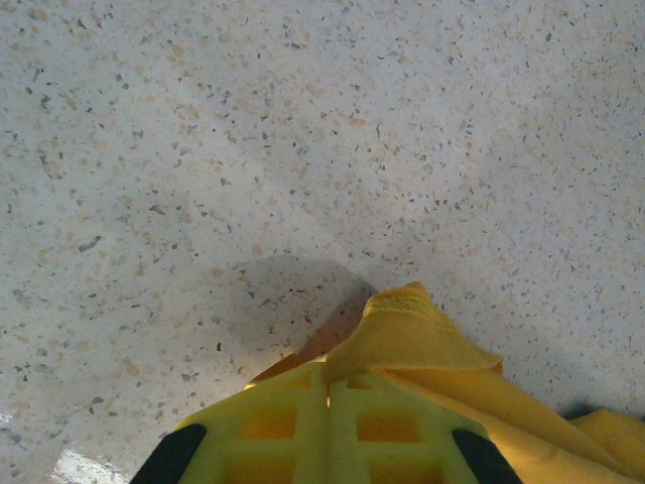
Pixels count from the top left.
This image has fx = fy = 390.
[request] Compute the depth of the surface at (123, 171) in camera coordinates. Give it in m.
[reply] The depth is 0.133 m.
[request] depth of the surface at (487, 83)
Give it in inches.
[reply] About 7.6 in from the camera.
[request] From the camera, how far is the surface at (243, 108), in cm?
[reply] About 14.8 cm from the camera.
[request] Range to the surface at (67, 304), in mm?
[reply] Maybe 128 mm.
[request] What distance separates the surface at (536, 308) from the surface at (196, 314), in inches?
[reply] Approximately 7.1 in.
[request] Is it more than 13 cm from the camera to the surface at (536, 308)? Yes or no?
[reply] yes
